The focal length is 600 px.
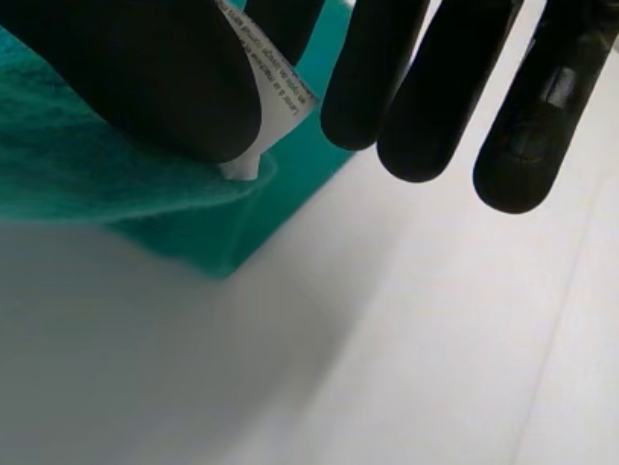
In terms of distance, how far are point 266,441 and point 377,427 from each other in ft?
0.159

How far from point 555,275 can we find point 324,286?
0.162 metres

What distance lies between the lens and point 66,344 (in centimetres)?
18.8

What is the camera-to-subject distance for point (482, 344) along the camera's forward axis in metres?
0.284

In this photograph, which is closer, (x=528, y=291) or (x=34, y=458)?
(x=34, y=458)

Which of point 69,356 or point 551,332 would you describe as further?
point 551,332

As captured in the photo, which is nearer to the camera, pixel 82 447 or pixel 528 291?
pixel 82 447

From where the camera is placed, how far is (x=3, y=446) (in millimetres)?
171

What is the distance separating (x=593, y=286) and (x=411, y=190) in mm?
140

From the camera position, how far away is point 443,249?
298 millimetres

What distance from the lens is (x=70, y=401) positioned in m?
0.184

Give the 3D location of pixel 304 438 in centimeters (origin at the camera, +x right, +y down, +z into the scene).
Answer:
(-0.1, 7.3, 21.9)

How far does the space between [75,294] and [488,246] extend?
21.2cm

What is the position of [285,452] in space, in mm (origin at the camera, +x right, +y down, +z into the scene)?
(-8, 76, 213)

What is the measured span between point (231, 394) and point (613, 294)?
0.266 meters

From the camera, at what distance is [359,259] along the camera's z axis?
265mm

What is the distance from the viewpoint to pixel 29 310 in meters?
0.187

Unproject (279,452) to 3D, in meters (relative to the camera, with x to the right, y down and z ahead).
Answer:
(-0.010, 0.076, 0.212)

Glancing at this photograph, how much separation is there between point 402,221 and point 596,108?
32.0 centimetres

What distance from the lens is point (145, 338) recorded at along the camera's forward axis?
202 mm

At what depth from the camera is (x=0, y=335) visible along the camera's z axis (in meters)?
0.181
